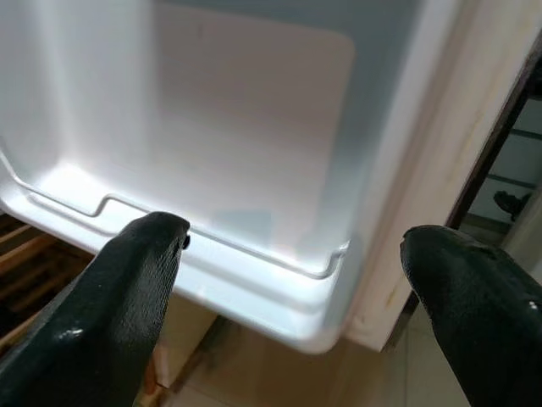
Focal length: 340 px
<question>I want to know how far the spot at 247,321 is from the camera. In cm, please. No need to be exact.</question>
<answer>20 centimetres</answer>
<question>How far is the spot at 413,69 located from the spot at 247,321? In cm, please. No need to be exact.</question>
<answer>16 centimetres</answer>
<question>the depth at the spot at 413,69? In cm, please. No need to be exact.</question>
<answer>11 centimetres</answer>
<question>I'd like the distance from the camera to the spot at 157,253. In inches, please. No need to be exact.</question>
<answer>3 inches</answer>
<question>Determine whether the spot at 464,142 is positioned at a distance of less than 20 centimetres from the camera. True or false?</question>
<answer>true</answer>
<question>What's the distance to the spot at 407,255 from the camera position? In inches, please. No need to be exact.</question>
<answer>4 inches</answer>
